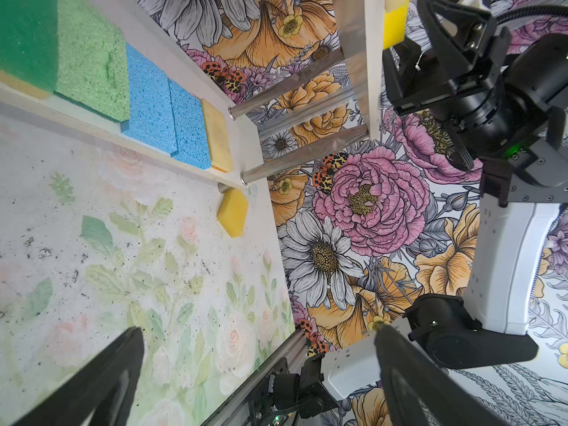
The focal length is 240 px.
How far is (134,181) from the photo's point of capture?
335mm

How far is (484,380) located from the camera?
70.1 cm

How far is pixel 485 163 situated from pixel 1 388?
22.16 inches

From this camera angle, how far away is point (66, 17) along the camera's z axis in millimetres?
205

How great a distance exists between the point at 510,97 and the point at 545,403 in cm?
75.3

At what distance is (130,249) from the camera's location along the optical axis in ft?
1.002

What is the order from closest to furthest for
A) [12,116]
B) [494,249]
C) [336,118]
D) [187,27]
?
[12,116] < [494,249] < [187,27] < [336,118]

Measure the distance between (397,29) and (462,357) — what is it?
41.1 cm

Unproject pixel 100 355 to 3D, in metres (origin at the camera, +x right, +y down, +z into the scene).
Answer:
(-0.059, 0.043, 0.073)

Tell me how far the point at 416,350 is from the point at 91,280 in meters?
0.311

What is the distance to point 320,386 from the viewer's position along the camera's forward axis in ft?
1.573

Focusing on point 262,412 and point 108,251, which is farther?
point 262,412

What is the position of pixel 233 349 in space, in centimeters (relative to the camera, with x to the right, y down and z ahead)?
(-10.1, 24.7, 46.3)

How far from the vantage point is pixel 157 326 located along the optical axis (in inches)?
12.54

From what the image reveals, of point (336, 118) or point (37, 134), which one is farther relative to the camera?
point (336, 118)

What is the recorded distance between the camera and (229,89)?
2.445ft

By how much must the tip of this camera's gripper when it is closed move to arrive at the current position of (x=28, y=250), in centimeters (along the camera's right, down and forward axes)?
(-23.3, -1.5, 11.0)

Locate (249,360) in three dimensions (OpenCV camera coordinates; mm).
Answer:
(-77, 289, 507)

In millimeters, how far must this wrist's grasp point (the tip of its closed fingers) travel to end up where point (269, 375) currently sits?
540

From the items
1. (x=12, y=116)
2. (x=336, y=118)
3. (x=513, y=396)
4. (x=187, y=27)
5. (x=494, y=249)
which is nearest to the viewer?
(x=12, y=116)

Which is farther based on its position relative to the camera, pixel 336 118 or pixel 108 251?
pixel 336 118

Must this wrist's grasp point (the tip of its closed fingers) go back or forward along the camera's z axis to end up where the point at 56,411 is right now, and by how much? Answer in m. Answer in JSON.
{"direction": "back", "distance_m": 0.040}

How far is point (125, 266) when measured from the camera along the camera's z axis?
0.963 feet

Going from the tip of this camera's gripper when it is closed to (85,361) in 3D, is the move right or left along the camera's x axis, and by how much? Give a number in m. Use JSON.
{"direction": "left", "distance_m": 0.194}

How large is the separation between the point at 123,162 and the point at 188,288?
0.209m

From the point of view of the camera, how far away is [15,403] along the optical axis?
0.180 metres

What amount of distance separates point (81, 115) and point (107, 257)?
15.3 cm
